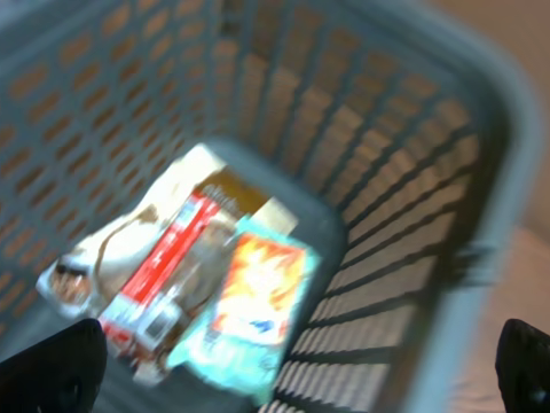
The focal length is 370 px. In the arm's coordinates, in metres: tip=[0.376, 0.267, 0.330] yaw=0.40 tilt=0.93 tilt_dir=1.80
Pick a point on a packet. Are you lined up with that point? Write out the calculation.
Packet: pixel (232, 344)
Where the gripper would land if lowered straight down: (231, 372)
Offset right in the picture ≈ -0.001 m
Offset up in the picture ≈ 0.019 m
Picture right, in the arm's axes = (cos(yaw), sin(yaw)) = (cos(0.40), sin(0.40)) = (0.921, 0.389)
Picture up, in the arm's axes = (-sin(yaw), cos(yaw)) = (-0.389, 0.921)
Move = offset right · picture right + offset up · picture up = -0.001 · (0.921, 0.389) + 0.019 · (-0.389, 0.921) = (-0.008, 0.017) m
Goal = tip + move = (0.376, 0.267) + (-0.008, 0.017) = (0.368, 0.284) m
Length of the move = √((-0.008)² + 0.017²) = 0.019 m
Lined up (within 0.02 m)? 0.019 < 0.02, so yes
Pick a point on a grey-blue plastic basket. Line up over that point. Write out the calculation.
Grey-blue plastic basket: pixel (354, 101)
Where the gripper would land if lowered straight down: (231, 372)
Offset right in the picture ≈ 0.087 m
Offset up in the picture ≈ 0.223 m
Picture right, in the arm's axes = (cos(yaw), sin(yaw)) = (cos(0.40), sin(0.40)) = (0.921, 0.389)
Picture up, in the arm's axes = (-sin(yaw), cos(yaw)) = (-0.389, 0.921)
Move = offset right · picture right + offset up · picture up = 0.087 · (0.921, 0.389) + 0.223 · (-0.389, 0.921) = (-0.007, 0.239) m
Goal = tip + move = (0.376, 0.267) + (-0.007, 0.239) = (0.369, 0.506) m
Length of the move = √((-0.007)² + 0.239²) = 0.239 m
Lined up to begin with (within 0.02 m)? 0.239 ≥ 0.02, so no
